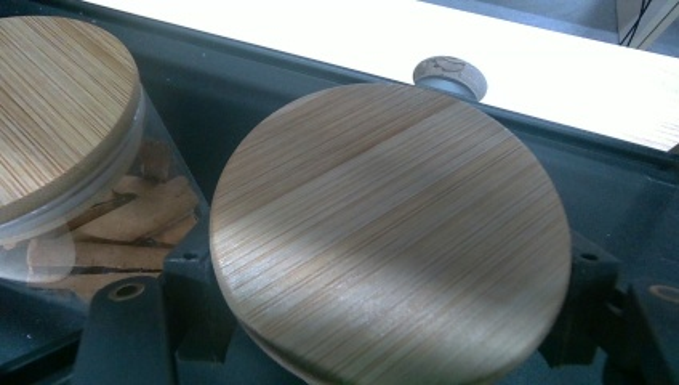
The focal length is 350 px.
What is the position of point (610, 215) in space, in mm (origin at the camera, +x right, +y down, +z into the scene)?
(123, 11, 157)

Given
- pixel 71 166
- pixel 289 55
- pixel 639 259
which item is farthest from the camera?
pixel 289 55

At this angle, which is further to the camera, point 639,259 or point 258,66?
point 258,66

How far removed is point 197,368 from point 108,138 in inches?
2.92

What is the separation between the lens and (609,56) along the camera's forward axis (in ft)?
0.76

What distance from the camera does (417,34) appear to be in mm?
233

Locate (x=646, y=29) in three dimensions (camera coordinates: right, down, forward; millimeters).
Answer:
(975, -517, 1102)

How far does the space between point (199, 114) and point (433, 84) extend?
13.4cm

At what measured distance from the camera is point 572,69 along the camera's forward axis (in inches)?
8.73

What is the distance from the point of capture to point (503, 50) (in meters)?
0.23

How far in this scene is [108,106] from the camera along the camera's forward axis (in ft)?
0.25

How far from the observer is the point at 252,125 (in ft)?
0.58

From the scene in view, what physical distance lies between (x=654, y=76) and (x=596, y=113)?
0.202 feet

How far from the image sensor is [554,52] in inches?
9.06

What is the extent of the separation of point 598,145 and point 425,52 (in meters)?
0.11

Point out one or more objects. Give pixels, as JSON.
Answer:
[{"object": "flat bamboo lid", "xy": [391, 241]}]

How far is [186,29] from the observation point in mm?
205

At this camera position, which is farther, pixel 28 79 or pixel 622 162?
pixel 622 162
